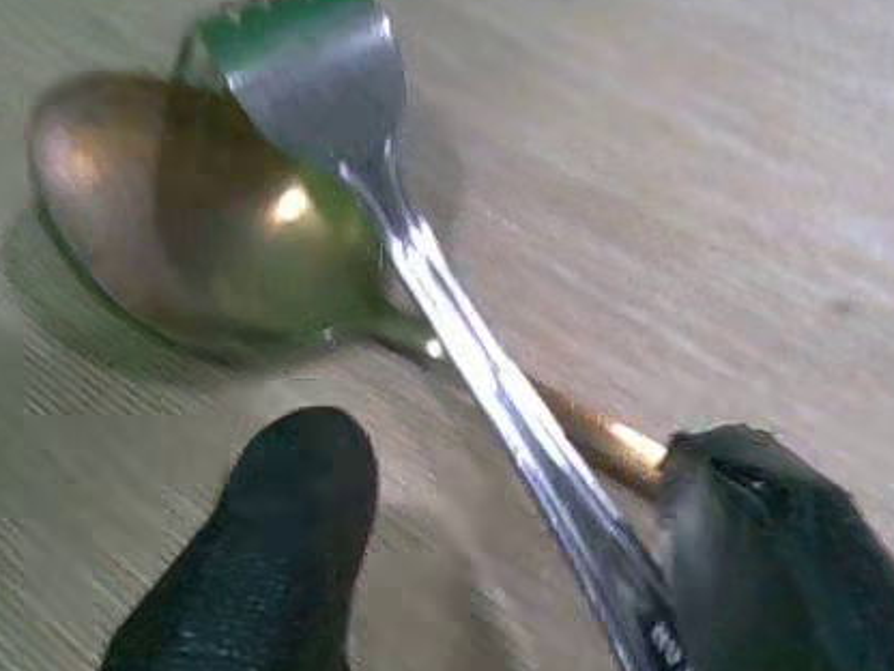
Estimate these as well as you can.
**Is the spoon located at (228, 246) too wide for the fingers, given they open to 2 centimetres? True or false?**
true

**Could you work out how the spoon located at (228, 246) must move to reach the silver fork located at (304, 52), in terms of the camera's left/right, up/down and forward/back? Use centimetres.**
right by 1.0, up by 3.4, forward by 0.9

